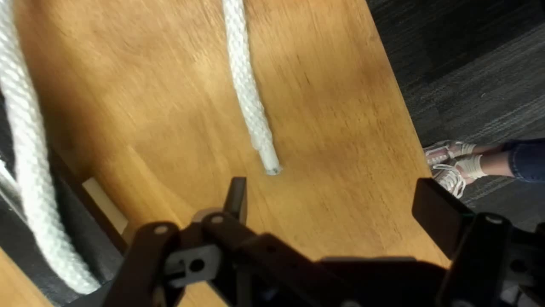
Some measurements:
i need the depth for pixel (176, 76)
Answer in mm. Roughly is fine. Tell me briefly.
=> The camera is 249mm from pixel (176, 76).
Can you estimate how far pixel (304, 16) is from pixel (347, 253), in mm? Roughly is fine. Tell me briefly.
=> I'd say 215mm.
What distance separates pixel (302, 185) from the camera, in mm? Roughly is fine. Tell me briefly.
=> Approximately 278mm.
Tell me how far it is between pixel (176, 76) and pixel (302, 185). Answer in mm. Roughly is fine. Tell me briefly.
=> approx 140mm
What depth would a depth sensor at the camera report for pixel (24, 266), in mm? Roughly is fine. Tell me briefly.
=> Around 218mm.
